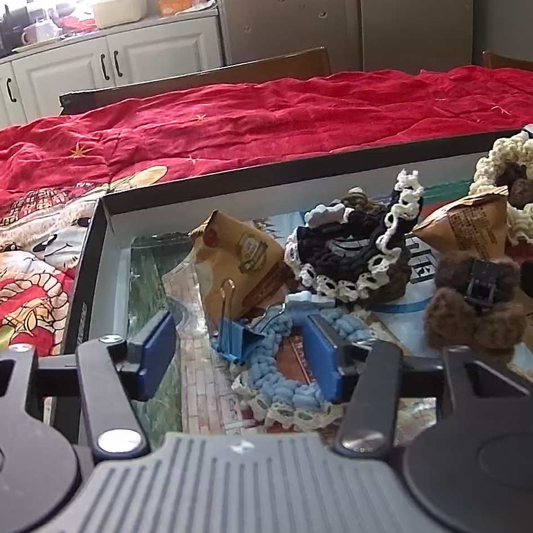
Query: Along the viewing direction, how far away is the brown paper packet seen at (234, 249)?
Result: 184 mm, roughly.
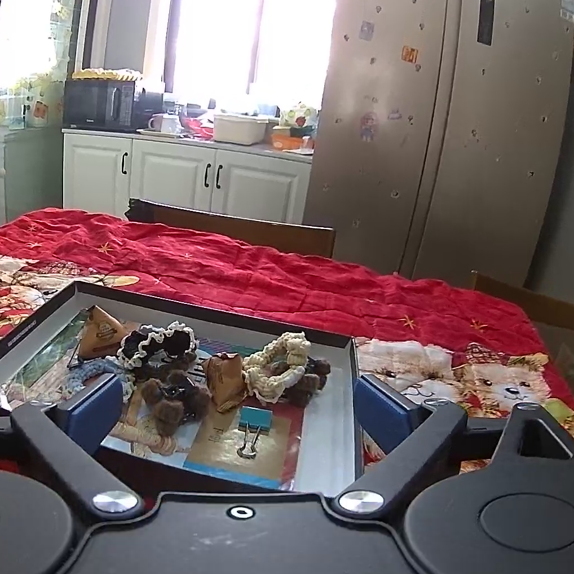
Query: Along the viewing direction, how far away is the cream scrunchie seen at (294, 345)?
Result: 366 mm, roughly.
